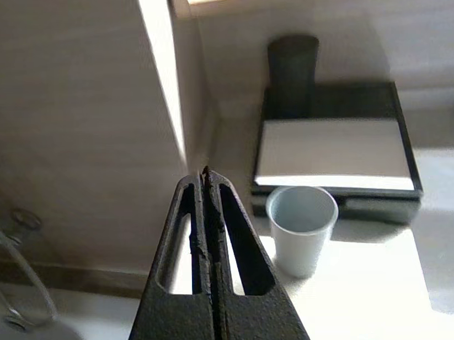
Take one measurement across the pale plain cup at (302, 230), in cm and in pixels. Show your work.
Actual size ~ 12.4 cm
Edges: (302, 185), (302, 278)
Size in pixels = 278 - 185 = 93 px
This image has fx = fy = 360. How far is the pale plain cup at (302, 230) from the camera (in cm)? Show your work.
Depth = focal length * actual size / size in pixels = 360 * 12.4 / 93 = 48.0 cm
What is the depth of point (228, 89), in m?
0.708
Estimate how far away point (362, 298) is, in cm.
44.0
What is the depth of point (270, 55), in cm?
55.5
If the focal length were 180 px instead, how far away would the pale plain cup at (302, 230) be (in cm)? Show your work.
Depth = focal length * actual size / size in pixels = 180 * 12.4 / 93 = 24.0 cm
